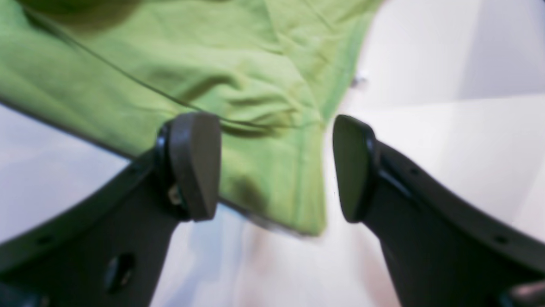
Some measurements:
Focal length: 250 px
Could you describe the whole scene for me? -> A piece of green cloth with folds and visible seams lies on a pale, whitish surface. Two dark gripper fingers reach in from the bottom of the view, one on each side of a corner of the cloth.
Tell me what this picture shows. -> It shows a robot gripper's two dark fingers positioned around part of a folded green cloth on a light surface.
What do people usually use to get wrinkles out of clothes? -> An iron or a steamer
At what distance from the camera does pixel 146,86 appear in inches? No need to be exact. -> 6 inches
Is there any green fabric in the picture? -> Yes, there is.
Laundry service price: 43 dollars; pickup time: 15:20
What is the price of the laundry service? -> The laundry service costs 43 dollars.
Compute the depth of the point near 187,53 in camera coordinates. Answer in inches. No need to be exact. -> 6 inches
